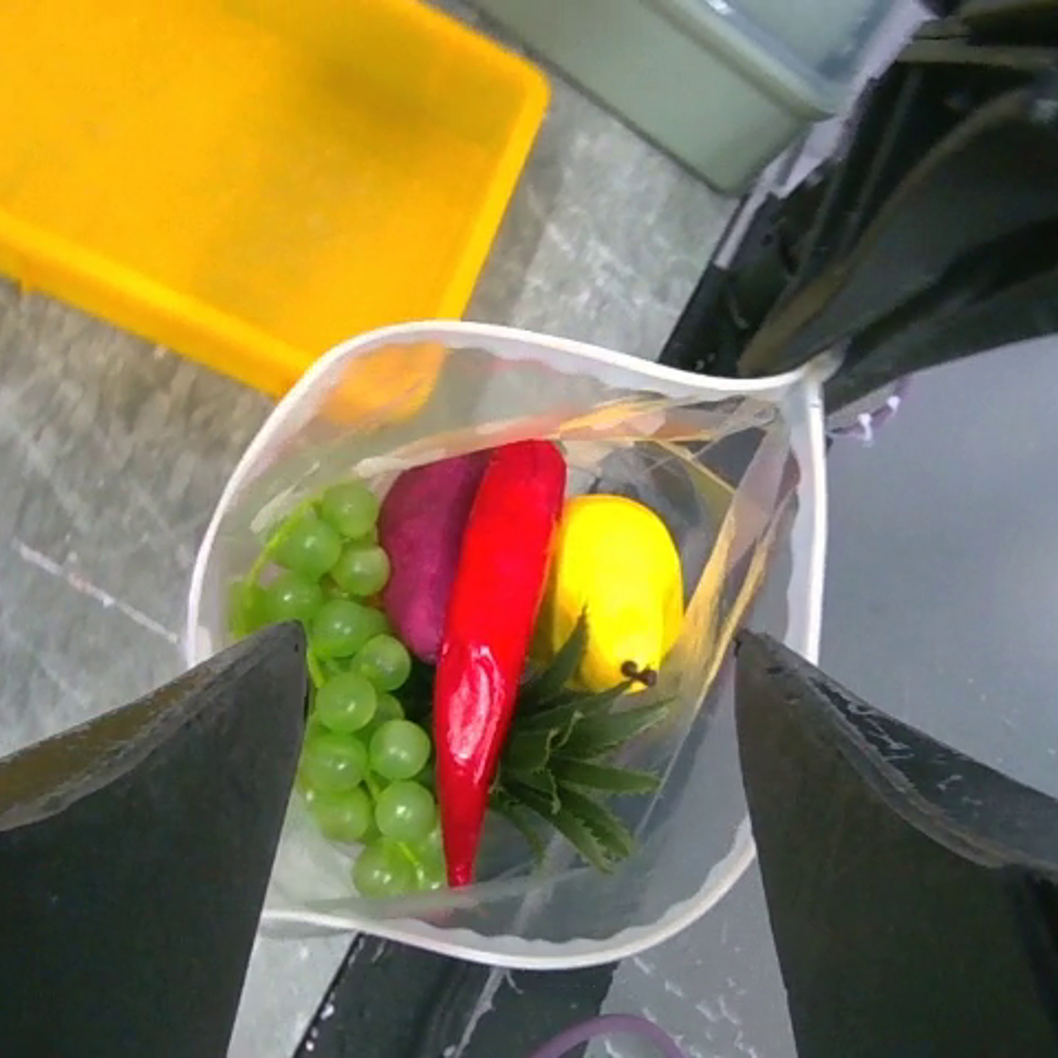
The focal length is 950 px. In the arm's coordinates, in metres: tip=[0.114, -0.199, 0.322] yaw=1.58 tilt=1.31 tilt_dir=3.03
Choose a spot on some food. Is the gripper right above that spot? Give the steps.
Food: at (616, 583)
Going straight down, the gripper lands at: (328, 780)
Gap right in the image ≈ 0.084 m
Gap up in the image ≈ 0.066 m
Image right, in the arm's axes = (cos(yaw), sin(yaw)) = (cos(1.58), sin(1.58)) = (-0.009, 1.000)
Image up, in the arm's axes = (-sin(yaw), cos(yaw)) = (-1.000, -0.009)
Move = gap right × image right + gap up × image up = 0.084 × (-0.009, 1.000) + 0.066 × (-1.000, -0.009) = (-0.067, 0.083) m
Target = tip + move = (0.114, -0.199) + (-0.067, 0.083) = (0.047, -0.116) m
Length of the move = √((-0.067)² + 0.083²) = 0.107 m
Lined up (within 0.02 m)? 0.107 ≥ 0.02, so no
